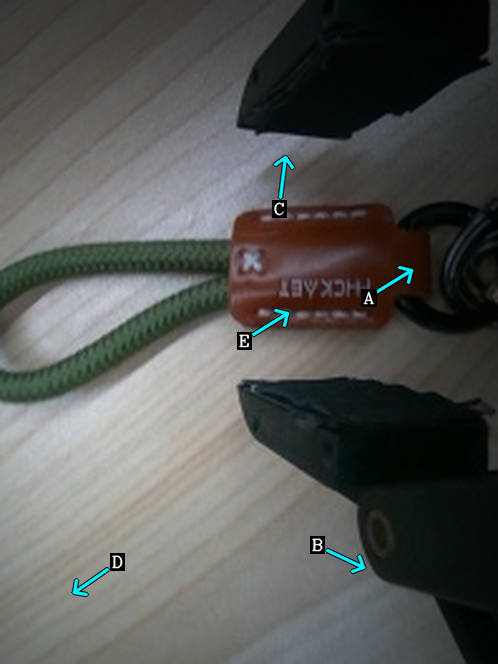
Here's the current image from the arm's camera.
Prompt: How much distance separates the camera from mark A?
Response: 0.106 metres.

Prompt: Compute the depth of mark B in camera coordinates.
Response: Its depth is about 0.120 metres.

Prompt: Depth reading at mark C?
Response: Depth: 0.119 metres.

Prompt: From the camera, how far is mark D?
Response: I'd estimate 0.129 metres.

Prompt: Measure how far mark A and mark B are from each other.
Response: 0.064 metres

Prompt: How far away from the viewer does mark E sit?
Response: Estimated at 0.110 metres.

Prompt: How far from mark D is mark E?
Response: roughly 0.082 metres

